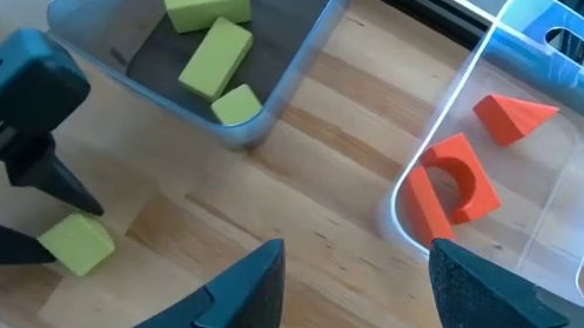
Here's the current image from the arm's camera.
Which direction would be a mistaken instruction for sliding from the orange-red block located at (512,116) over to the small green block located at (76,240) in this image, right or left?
right
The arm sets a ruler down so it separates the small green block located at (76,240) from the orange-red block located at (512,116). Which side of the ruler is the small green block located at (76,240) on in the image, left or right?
left
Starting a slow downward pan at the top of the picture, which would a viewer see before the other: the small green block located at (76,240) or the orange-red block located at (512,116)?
the orange-red block
